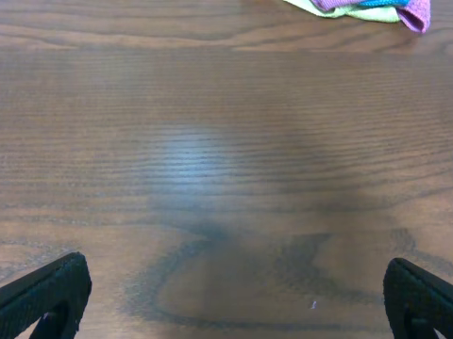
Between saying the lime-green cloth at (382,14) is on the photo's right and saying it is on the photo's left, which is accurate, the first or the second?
The first
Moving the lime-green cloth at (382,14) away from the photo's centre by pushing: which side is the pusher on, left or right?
Left
